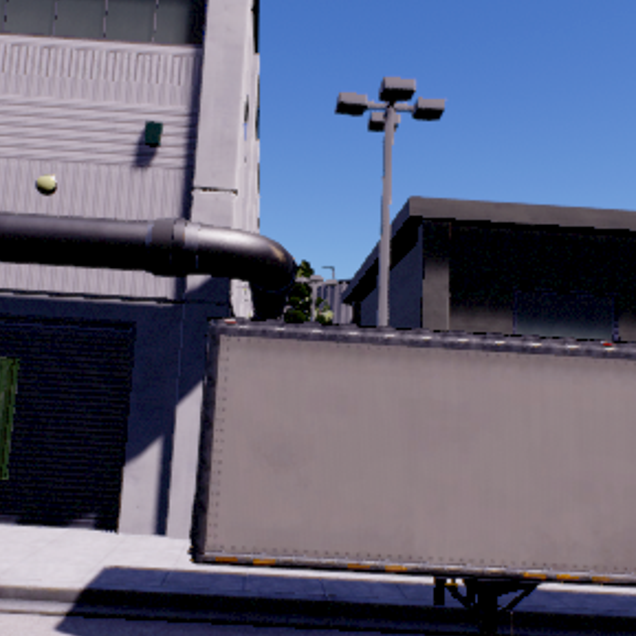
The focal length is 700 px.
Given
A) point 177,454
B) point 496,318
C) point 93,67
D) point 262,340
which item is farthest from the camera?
point 496,318

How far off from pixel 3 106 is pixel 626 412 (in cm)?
1405

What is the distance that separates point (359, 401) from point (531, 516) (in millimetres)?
2394

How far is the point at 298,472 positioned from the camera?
27.1 feet

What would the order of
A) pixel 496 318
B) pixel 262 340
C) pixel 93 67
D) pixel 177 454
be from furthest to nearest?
pixel 496 318
pixel 93 67
pixel 177 454
pixel 262 340

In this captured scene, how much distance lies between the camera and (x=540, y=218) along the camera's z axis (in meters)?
26.0

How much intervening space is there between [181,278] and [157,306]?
32.2 inches

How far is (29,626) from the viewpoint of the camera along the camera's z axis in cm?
915

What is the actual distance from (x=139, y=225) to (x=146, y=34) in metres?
5.21

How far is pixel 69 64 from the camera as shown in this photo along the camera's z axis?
15.7 metres

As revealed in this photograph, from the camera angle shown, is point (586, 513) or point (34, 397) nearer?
point (586, 513)

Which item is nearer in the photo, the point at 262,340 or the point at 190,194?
the point at 262,340

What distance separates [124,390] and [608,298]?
19292 millimetres

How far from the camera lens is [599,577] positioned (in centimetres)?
837

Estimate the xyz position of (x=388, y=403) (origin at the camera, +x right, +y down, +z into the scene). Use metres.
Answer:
(0.81, 1.01, 8.45)

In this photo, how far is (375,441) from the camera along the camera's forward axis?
27.5 feet

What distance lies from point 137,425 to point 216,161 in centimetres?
601

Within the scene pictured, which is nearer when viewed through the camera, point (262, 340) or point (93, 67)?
point (262, 340)

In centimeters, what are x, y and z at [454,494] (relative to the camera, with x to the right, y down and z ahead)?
(157, 205, 839)

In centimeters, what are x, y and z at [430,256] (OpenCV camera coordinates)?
(403, -228, 2600)

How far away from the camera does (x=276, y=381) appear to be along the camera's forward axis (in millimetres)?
8374

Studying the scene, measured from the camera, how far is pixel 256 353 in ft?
27.5

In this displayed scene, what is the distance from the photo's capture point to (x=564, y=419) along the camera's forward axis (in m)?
8.60
